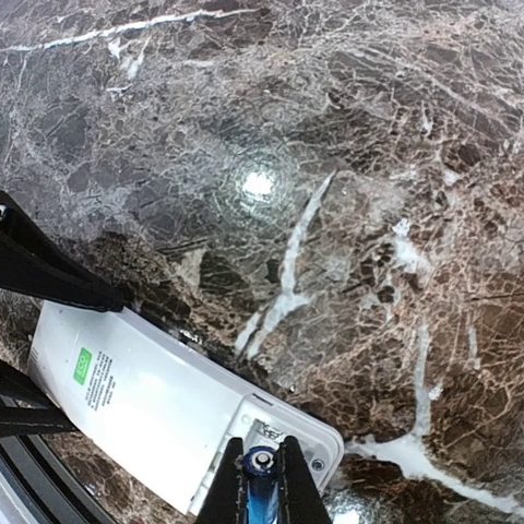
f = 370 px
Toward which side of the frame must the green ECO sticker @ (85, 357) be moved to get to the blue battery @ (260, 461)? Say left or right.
Right
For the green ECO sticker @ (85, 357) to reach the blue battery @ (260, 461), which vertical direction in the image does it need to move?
Down
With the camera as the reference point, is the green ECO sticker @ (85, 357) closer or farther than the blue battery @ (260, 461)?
Farther
